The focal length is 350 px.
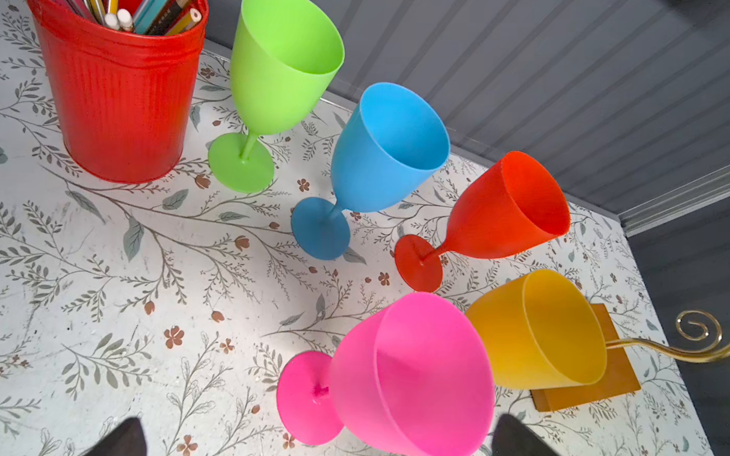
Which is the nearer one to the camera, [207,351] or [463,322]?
[463,322]

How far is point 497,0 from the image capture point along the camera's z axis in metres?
0.457

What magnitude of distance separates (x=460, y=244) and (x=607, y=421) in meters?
0.360

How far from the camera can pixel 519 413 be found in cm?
44.7

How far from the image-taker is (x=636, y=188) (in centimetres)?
79.4

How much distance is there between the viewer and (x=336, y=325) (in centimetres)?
36.4

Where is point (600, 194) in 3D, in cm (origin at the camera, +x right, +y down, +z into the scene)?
(48.4, -6.3, 81.4)

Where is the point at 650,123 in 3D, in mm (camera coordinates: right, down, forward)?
(457, -158, 645)

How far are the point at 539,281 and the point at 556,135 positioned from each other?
1.435ft

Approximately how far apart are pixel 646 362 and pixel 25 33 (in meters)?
0.945

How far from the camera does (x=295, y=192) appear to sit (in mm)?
405

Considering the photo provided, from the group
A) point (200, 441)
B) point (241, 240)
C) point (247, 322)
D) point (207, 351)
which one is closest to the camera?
point (200, 441)

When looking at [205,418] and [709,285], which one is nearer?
[205,418]

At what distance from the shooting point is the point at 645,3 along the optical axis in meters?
0.475

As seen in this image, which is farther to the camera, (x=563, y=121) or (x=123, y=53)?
(x=563, y=121)

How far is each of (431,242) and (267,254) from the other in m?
0.234

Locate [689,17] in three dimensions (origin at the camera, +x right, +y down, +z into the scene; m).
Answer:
(0.391, -0.241, 0.495)

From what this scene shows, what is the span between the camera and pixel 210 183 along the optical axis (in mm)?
351

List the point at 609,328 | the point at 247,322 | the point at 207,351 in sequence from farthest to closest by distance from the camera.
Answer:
the point at 609,328, the point at 247,322, the point at 207,351

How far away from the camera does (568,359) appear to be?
0.304m

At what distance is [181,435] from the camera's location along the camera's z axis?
25.1 cm

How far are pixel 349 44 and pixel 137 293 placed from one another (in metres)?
0.395

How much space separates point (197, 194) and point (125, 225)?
0.073 metres
